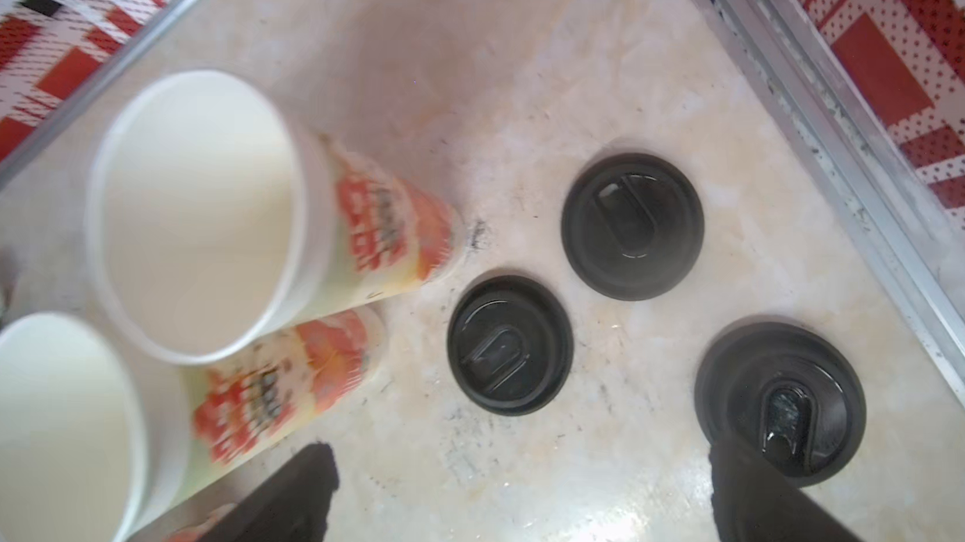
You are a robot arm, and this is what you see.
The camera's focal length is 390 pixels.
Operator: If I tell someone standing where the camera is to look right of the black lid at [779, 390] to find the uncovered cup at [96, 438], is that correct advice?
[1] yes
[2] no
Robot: [2]
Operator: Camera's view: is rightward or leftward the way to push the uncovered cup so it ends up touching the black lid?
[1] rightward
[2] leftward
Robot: [1]
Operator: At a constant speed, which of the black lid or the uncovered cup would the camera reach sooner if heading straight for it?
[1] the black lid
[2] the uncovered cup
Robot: [2]
